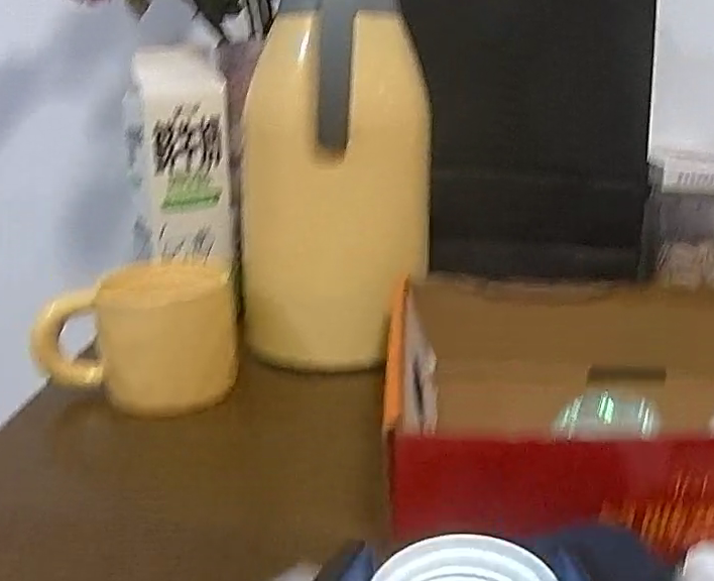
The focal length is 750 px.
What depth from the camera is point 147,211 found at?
59.7cm

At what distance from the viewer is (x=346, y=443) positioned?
0.429m

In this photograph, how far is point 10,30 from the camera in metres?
0.755

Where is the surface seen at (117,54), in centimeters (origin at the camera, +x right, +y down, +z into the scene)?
(-25.9, -25.2, 75.0)

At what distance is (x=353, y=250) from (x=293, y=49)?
0.144m

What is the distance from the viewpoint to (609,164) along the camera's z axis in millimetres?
611

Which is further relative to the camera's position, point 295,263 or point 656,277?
point 656,277

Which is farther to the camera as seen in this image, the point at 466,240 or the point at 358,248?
the point at 466,240

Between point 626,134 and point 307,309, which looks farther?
point 626,134

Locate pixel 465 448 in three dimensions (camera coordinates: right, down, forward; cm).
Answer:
(4.2, 6.1, 28.6)

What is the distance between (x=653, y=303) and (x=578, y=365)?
69 mm

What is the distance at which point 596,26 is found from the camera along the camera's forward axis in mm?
585

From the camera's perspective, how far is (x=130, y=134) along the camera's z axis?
0.614m

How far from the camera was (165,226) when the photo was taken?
0.604 m

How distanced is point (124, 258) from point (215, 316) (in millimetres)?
372

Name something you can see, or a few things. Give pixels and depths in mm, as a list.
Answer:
- table (88, 497): 374 mm
- tall yellow jug (337, 172): 497 mm
- matte black paper bag (539, 104): 614 mm
- glossy yellow mug (160, 338): 460 mm
- open red cardboard box (675, 497): 287 mm
- milk carton (177, 154): 595 mm

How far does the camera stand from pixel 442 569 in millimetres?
124

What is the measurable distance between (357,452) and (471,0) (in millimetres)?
397
